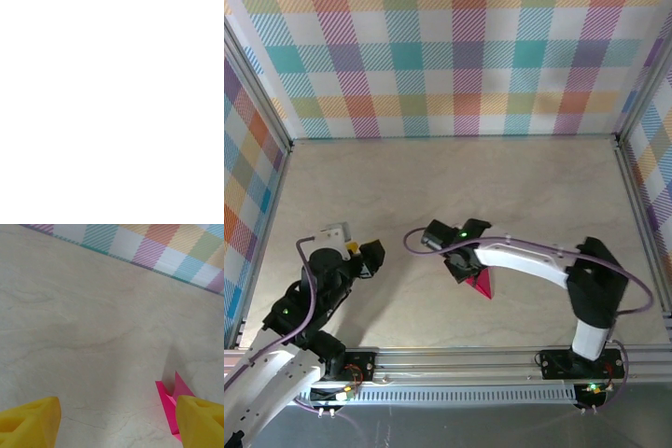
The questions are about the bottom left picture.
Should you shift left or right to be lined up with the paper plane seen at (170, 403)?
right
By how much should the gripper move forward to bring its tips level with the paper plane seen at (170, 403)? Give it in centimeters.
approx. 18.6 cm
